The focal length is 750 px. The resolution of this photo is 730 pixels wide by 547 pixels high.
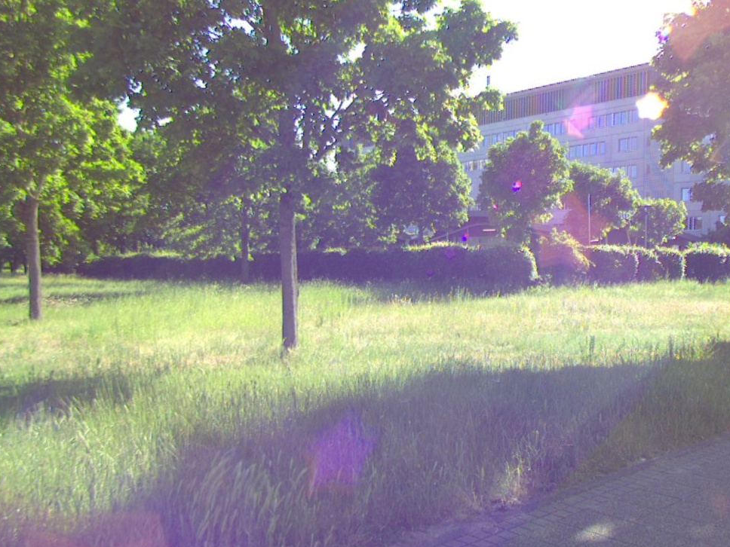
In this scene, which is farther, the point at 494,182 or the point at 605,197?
the point at 605,197

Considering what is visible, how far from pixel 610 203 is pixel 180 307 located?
26577 mm

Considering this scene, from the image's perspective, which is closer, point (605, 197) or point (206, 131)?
point (206, 131)

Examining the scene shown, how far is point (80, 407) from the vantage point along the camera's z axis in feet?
21.8

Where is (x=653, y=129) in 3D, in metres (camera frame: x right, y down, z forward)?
(5.46, -2.63, 13.93)

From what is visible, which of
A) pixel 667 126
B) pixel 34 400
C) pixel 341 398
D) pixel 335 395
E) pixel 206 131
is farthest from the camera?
pixel 667 126

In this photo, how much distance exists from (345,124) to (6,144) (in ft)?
27.8

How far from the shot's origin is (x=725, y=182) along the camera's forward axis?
43.2 ft

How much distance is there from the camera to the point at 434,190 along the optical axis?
131 feet

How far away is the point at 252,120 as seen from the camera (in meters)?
11.0

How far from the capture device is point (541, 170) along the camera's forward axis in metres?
34.6

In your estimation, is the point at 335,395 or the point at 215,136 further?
the point at 215,136

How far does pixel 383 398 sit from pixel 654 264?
35.2 meters

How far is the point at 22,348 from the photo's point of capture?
12.1 m

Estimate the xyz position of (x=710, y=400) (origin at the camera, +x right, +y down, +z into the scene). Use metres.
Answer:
(3.19, 1.13, 6.73)

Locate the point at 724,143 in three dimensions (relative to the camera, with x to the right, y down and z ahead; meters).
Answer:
(6.52, -2.27, 13.27)

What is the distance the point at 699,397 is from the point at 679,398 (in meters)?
0.16

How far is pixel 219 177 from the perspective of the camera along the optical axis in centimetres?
1065

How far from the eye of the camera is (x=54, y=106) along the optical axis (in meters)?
16.1

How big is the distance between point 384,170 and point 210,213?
1182cm

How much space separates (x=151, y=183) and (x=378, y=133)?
66.0ft

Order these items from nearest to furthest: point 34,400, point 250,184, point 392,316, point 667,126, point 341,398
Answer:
point 341,398, point 34,400, point 250,184, point 667,126, point 392,316

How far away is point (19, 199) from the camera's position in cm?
1813
